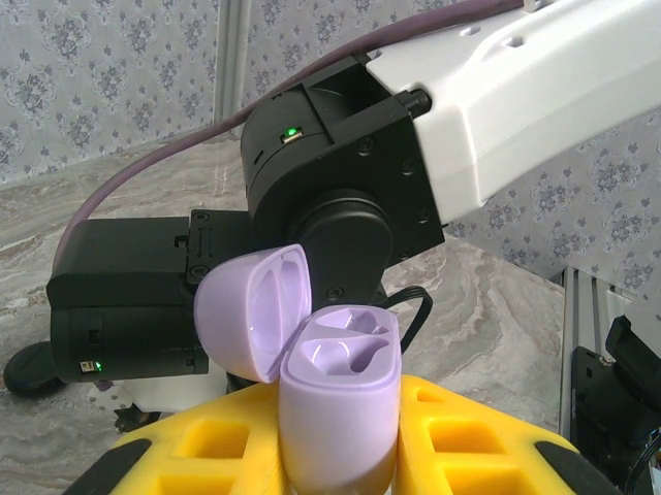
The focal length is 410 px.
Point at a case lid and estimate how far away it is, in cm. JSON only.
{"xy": [253, 301], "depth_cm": 7.0}
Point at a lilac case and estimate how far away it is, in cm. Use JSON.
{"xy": [336, 358], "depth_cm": 7.4}
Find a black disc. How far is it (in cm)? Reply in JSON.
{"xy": [31, 376], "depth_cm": 31.3}
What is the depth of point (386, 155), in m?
0.13
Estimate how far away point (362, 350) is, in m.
0.08
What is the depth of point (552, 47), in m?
0.13
